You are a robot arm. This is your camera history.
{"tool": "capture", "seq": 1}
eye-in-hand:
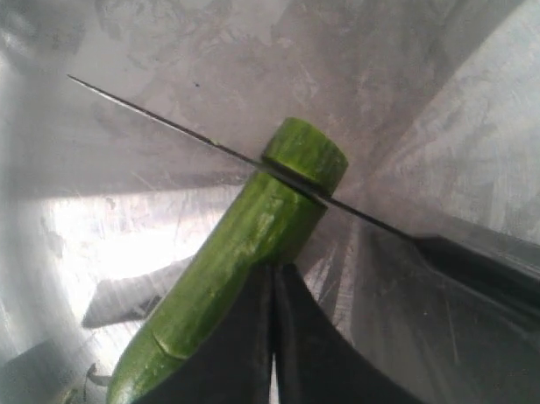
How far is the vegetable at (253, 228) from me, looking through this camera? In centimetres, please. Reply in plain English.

I'd estimate 11.9 cm.

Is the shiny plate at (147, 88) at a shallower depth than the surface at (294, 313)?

no

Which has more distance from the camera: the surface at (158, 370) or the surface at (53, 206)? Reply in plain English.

That's the surface at (53, 206).

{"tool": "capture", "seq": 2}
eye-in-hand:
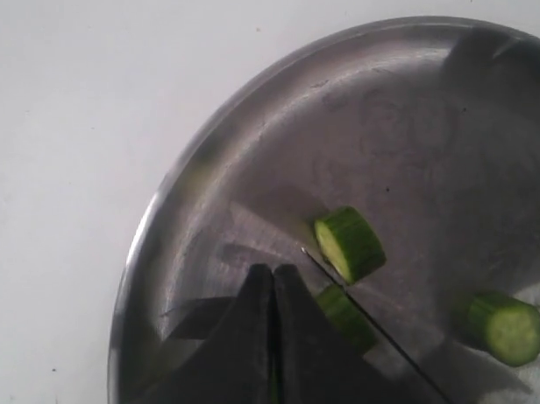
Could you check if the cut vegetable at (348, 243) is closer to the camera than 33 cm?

yes

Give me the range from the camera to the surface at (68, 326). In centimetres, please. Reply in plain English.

16.1 cm.

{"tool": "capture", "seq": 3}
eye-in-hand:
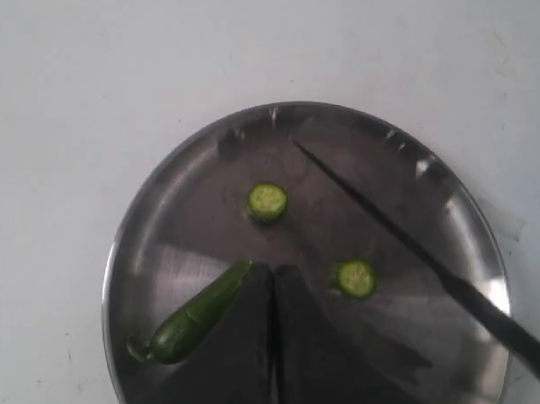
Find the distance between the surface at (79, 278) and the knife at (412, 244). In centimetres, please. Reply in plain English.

Somewhere around 22.3 cm.

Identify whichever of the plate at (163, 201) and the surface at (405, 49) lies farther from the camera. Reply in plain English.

The surface at (405, 49).

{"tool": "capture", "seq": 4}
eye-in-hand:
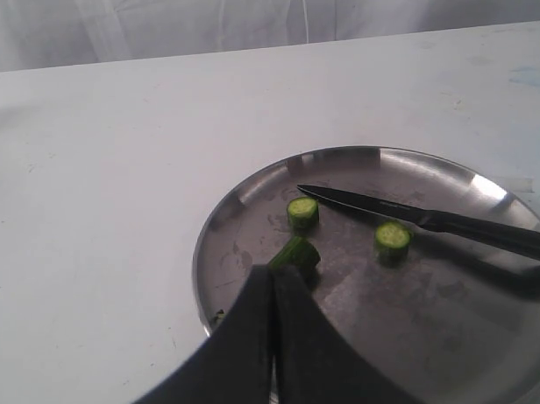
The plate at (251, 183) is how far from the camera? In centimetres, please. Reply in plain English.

Depth: 39.6 cm.

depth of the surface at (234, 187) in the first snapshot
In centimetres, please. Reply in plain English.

The camera is 14.7 cm from the surface at (234, 187) in the first snapshot.

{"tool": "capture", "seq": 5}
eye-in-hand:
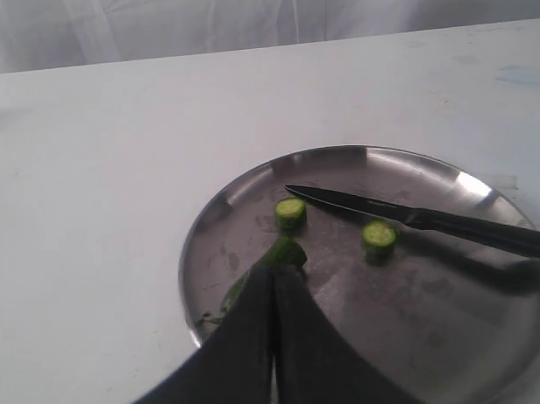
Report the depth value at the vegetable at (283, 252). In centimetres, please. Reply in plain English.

Roughly 30.8 cm.

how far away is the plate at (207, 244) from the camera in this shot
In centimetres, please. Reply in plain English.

Close to 34.9 cm.

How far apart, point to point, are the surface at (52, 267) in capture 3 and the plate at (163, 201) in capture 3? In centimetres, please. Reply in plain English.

About 7.5 cm, straight-line.

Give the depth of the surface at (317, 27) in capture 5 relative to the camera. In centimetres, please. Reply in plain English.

Roughly 74.1 cm from the viewpoint.

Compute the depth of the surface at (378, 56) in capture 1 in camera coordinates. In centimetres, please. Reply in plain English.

About 14.9 cm from the camera.

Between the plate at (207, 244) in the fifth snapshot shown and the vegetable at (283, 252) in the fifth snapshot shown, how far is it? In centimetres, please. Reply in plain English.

~7.2 cm

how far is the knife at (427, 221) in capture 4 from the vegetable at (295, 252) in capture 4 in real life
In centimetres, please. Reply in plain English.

I get 10.6 cm.

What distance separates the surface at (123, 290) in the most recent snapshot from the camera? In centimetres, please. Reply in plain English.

That's 32.0 cm.

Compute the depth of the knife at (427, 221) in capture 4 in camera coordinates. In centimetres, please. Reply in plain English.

About 33.0 cm from the camera.

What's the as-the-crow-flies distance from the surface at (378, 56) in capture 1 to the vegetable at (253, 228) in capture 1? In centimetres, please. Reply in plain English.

Roughly 7.8 cm in a straight line.

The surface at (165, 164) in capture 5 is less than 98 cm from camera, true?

yes

